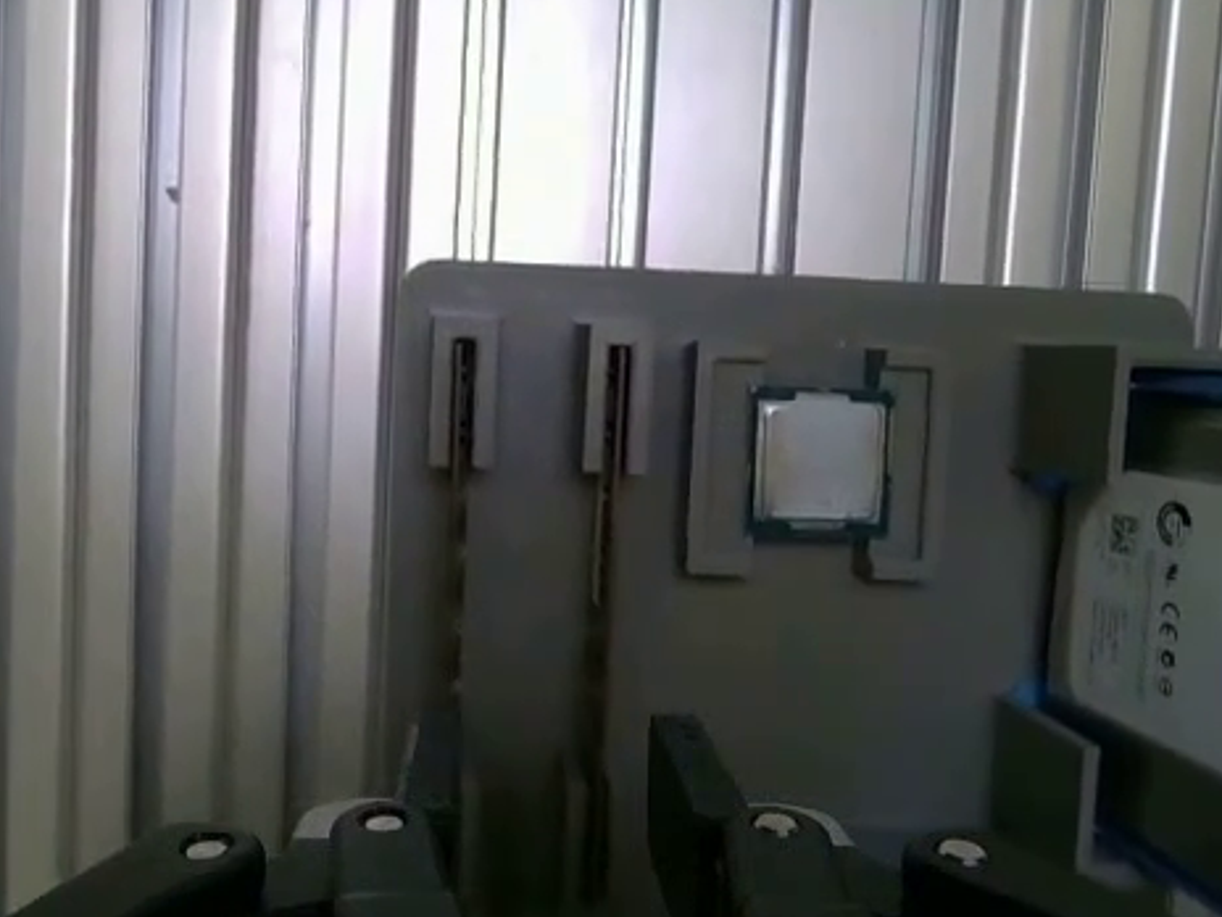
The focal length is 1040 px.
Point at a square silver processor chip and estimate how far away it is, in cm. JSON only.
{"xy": [817, 462], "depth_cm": 25.4}
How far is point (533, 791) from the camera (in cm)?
26.6
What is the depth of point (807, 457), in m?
0.254
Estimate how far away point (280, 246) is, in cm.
26.4
